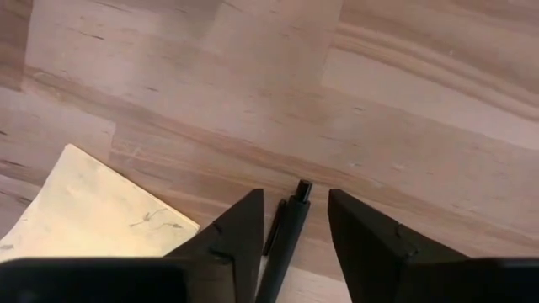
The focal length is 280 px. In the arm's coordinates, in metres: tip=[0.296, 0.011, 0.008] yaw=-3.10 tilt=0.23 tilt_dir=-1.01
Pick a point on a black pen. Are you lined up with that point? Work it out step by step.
Black pen: at (282, 236)
Where the gripper would land: (302, 186)
Error right in the image ≈ -0.008 m
Error up in the image ≈ -0.024 m
Image right, in the arm's axes = (cos(yaw), sin(yaw)) = (cos(-3.10), sin(-3.10)) = (-0.999, -0.042)
Image up, in the arm's axes = (-sin(yaw), cos(yaw)) = (0.042, -0.999)
Move = error right × image right + error up × image up = -0.008 × (-0.999, -0.042) + (-0.024) × (0.042, -0.999) = (0.007, 0.024) m
Target = tip + move = (0.296, 0.011) + (0.007, 0.024) = (0.303, 0.035) m
Distance to move = √(0.007² + 0.024²) = 0.025 m
Lined up (within 0.02 m)? 0.025 ≥ 0.02, so no
